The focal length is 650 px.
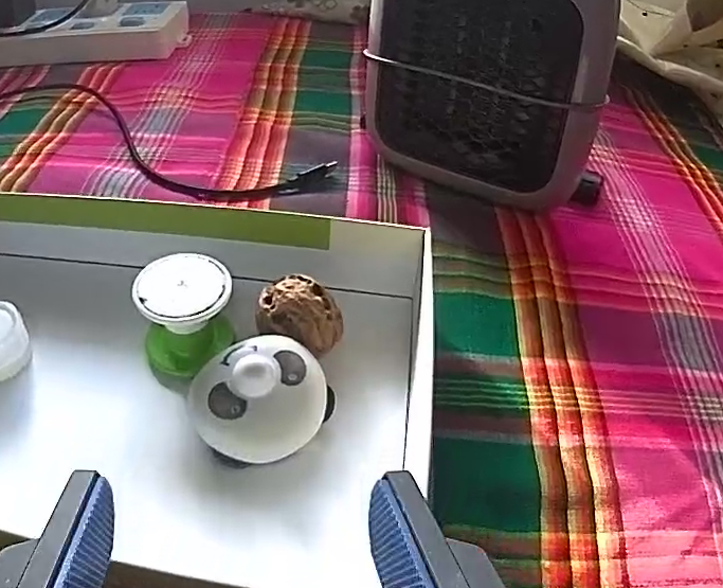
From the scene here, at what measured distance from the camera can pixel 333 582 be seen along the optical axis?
0.567 feet

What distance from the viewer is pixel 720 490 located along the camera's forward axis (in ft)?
0.68

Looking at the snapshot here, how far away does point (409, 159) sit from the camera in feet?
1.06

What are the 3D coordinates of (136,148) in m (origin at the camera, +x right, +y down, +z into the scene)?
(-0.121, -0.081, 0.335)

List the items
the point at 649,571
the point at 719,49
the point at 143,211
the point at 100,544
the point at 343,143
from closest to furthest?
the point at 100,544 < the point at 649,571 < the point at 143,211 < the point at 343,143 < the point at 719,49

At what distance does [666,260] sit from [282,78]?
27.3 cm

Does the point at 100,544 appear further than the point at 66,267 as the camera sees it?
No

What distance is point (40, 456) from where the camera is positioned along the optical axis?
192mm

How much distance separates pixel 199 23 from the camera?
51.4cm

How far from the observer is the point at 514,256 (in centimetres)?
29.6

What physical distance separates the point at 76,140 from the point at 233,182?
110 millimetres

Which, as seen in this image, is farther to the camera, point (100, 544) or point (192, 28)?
point (192, 28)

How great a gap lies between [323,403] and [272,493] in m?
0.03

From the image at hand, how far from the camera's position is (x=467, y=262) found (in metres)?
0.29

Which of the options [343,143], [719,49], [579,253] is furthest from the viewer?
[719,49]

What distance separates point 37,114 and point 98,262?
0.584ft

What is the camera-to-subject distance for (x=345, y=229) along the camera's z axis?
244 millimetres

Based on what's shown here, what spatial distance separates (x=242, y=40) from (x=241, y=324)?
1.054 ft

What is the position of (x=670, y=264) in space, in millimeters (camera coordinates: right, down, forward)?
(159, -16, 307)

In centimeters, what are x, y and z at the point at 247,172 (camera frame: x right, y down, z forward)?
(-5.8, -6.4, 33.2)

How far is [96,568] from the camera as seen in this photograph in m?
0.09

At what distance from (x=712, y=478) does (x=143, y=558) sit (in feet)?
0.66
